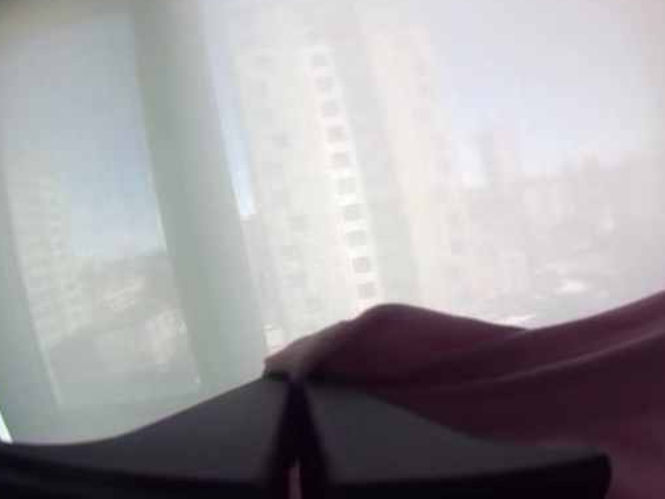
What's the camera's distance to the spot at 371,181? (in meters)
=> 0.800 m
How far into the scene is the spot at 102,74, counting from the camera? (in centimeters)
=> 73.3 cm
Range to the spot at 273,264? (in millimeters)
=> 792 mm
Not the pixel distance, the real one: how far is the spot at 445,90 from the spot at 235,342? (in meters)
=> 0.604 m
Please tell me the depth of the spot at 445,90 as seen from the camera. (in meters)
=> 0.801 m
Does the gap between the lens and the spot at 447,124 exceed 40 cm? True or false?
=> true
